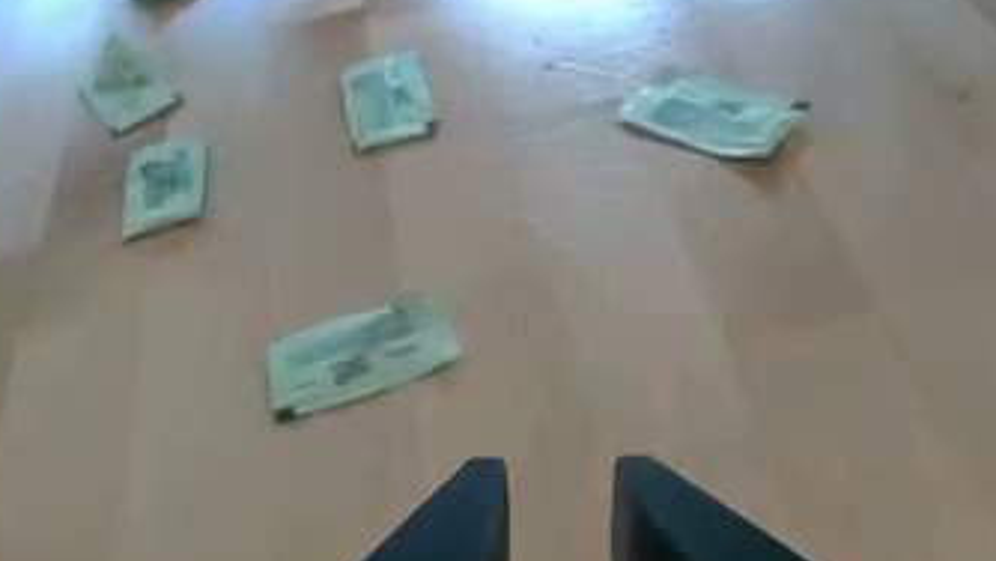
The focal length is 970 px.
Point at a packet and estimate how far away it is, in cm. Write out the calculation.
Pixel: (362, 350)
Edges: (267, 385), (451, 324)
Size in pixels = √((451 - 267)² + (385 - 324)²) = 194 px
Actual size ≈ 6.2 cm
Depth = focal length × actual size / size in pixels = 970 × 6.2 / 194 = 31.0 cm
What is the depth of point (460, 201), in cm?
35.2
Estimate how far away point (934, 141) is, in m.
0.33
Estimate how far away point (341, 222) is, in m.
0.36
